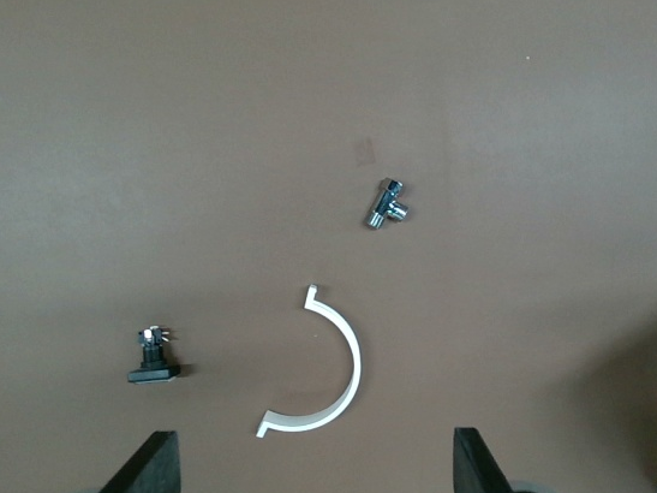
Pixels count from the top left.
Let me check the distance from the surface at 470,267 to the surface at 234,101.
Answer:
About 33.5 centimetres
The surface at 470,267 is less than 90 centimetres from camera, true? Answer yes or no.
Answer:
Yes
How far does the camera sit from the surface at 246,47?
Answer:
About 53.5 centimetres
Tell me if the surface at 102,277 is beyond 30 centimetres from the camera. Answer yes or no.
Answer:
Yes
